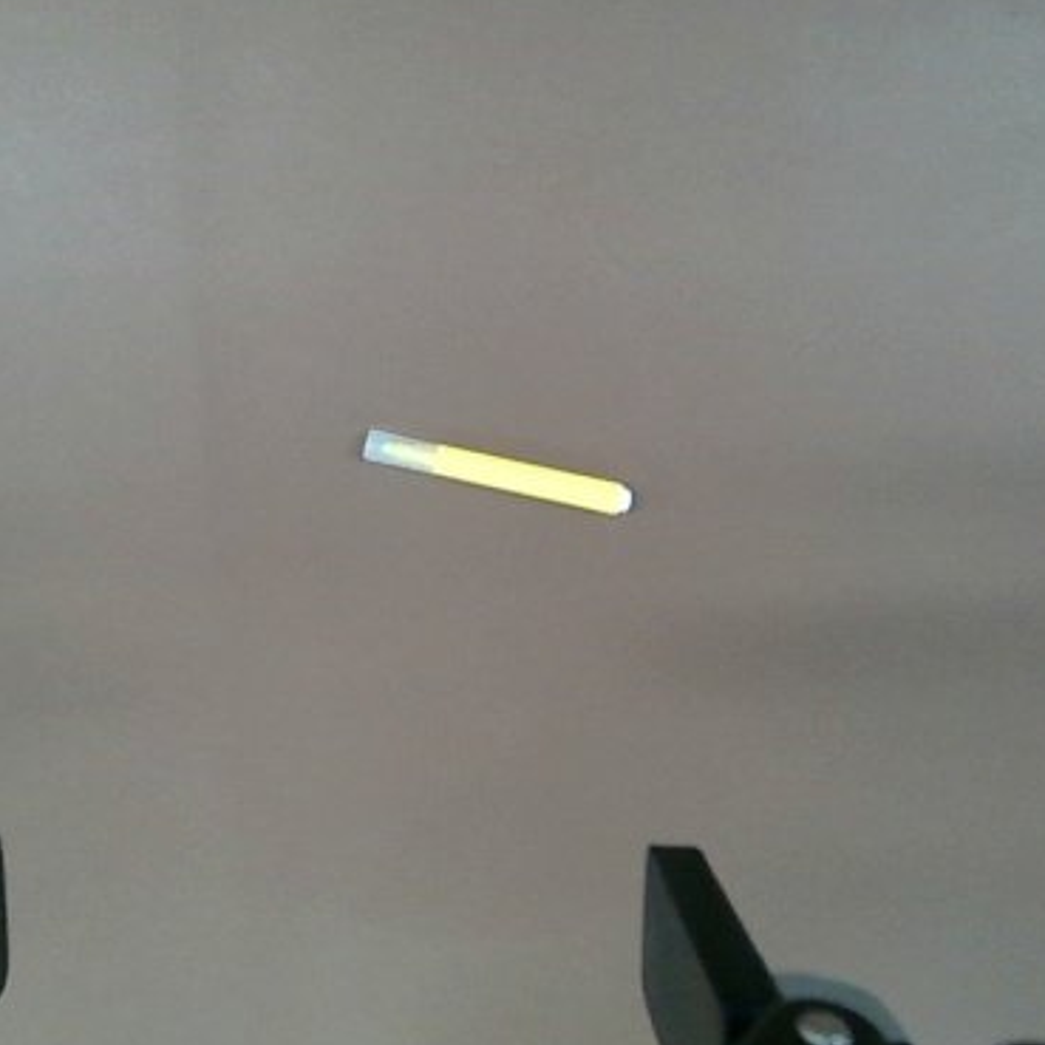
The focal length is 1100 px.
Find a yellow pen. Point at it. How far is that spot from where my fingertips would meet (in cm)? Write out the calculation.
Where the fingertips would meet: at (336, 867), depth ≈ 16.4 cm
Yellow pen: at (494, 474), depth ≈ 54.0 cm
Ahead = object depth - fingertip depth = 54.0 - 16.4 = 37.6 cm
Right of the fingertips ≈ 5.3 cm
Down from the fingertips ≈ -5.7 cm
Straight-line distance = √(ahead² + right² + down²) = √(37.6² + 5.3² + (-5.7)²) = 38.4 cm
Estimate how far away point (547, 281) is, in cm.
52.7
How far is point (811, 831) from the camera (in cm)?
56.6
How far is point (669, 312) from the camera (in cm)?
52.4
